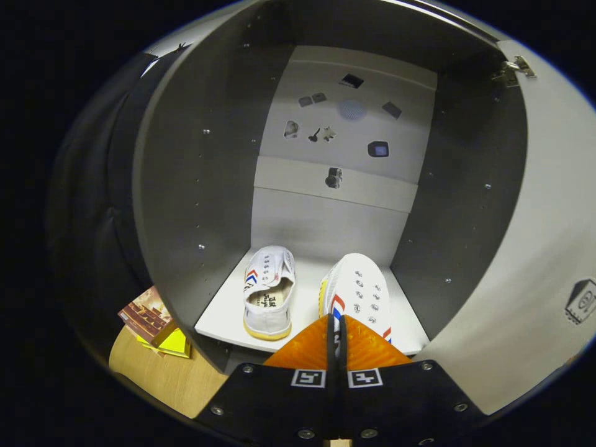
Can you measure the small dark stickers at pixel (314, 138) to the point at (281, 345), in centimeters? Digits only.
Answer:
41.0
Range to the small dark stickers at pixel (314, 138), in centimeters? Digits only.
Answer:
37.7
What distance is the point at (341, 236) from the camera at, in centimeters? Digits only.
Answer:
43.4
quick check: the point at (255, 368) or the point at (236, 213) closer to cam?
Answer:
point at (255, 368)
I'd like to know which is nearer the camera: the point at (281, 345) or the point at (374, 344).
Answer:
point at (374, 344)
